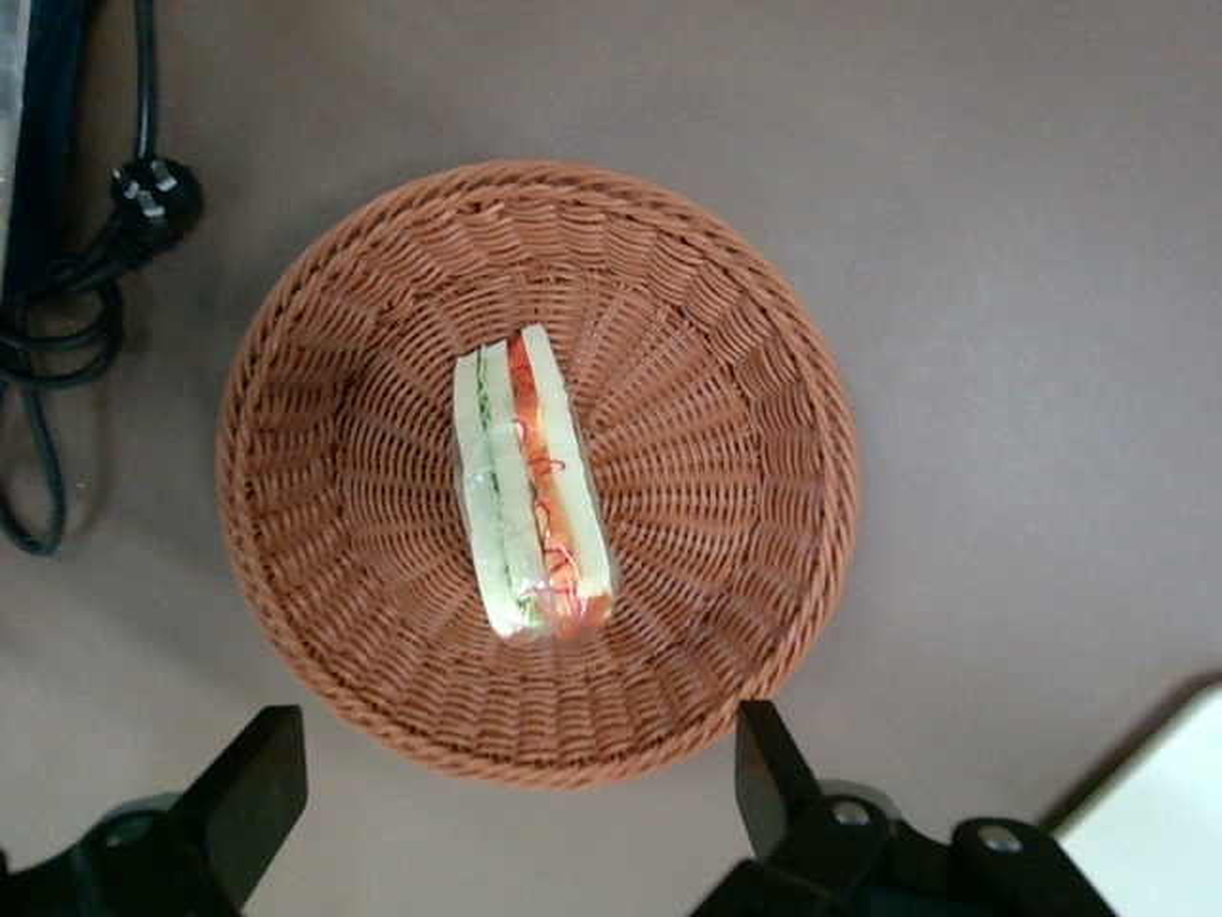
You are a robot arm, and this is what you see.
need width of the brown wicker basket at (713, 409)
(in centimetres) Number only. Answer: 29.1
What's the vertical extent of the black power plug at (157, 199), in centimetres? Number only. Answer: 3.0
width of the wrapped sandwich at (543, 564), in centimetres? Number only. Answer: 5.2
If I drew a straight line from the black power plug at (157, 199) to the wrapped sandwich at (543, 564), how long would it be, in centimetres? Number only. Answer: 26.4
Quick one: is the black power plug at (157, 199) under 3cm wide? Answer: no
